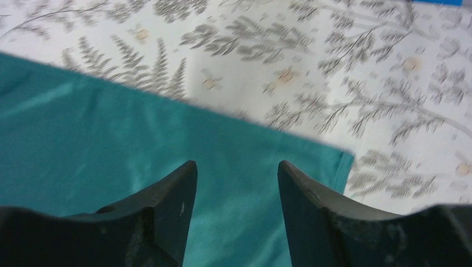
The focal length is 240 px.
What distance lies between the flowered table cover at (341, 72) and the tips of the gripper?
115 millimetres, roughly.
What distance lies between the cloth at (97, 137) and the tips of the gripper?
136 millimetres, roughly.
